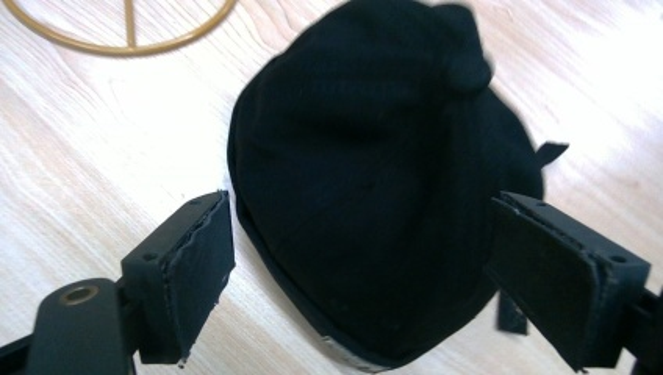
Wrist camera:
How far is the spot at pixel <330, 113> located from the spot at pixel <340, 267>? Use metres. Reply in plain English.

As the crow flies, the spot at pixel <330, 113> to the spot at pixel <340, 267> is 0.071 m.

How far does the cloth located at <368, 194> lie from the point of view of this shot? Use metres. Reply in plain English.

In this image, the depth of the cloth located at <368, 194> is roughly 0.152 m.

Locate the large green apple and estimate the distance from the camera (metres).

No large green apple in view, so I can't say.

